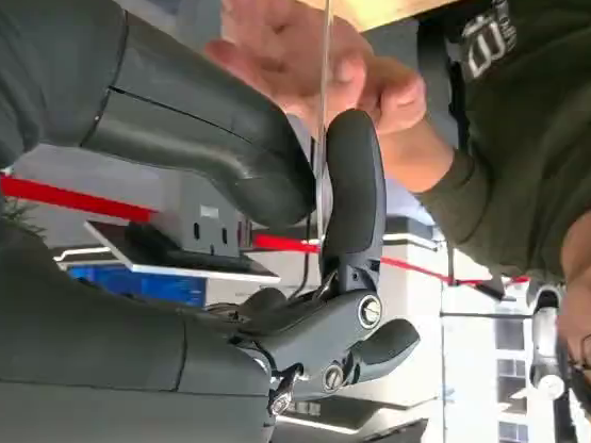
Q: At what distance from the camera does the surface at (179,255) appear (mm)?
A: approx. 1286 mm
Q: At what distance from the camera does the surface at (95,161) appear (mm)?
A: approx. 3685 mm
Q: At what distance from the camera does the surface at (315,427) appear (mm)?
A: approx. 5151 mm
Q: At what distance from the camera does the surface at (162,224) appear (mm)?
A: approx. 1373 mm
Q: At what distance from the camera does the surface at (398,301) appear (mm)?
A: approx. 5004 mm
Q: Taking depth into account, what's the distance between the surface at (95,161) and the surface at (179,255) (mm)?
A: approx. 2761 mm
